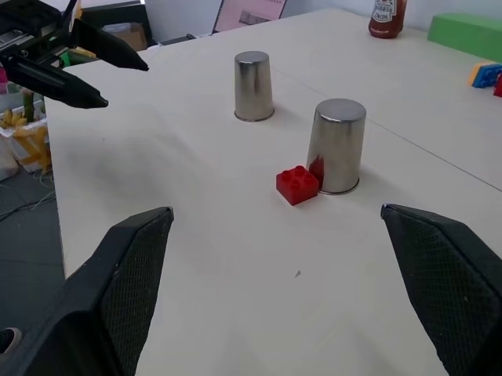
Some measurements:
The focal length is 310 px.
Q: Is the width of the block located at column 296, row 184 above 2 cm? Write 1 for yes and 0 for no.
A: 1
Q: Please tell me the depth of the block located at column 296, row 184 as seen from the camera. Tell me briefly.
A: Around 29.0 cm.
